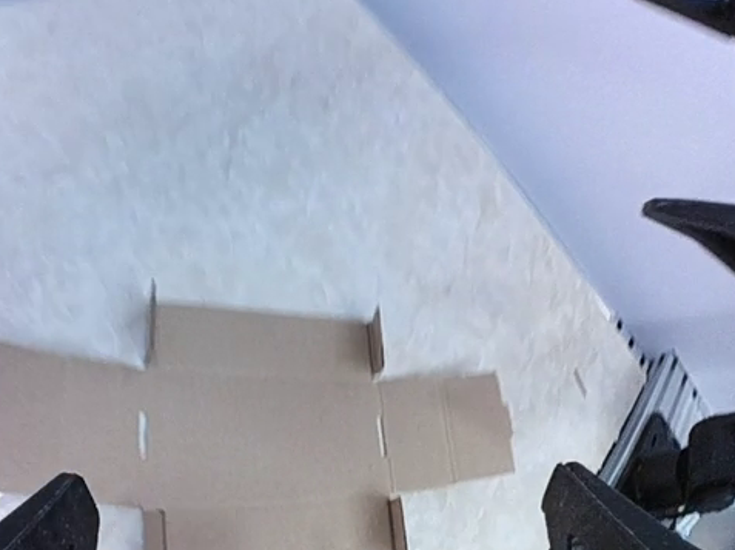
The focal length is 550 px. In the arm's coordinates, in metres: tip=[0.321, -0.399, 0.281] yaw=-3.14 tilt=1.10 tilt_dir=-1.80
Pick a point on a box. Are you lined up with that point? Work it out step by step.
Box: pixel (259, 446)
Spot straight below the gripper: (147, 538)
Offset right in the image ≈ 0.072 m
Offset up in the image ≈ 0.070 m
Image right, in the arm's axes = (cos(yaw), sin(yaw)) = (cos(-3.14), sin(-3.14)) = (-1.000, -0.002)
Image up, in the arm's axes = (-sin(yaw), cos(yaw)) = (0.002, -1.000)
Move = offset right · image right + offset up · image up = 0.072 · (-1.000, -0.002) + 0.070 · (0.002, -1.000) = (-0.072, -0.070) m
Target = tip + move = (0.321, -0.399) + (-0.072, -0.070) = (0.249, -0.469) m
Distance to move = √((-0.072)² + (-0.070)²) = 0.100 m
Lined up (within 0.02 m)? 0.100 ≥ 0.02, so no
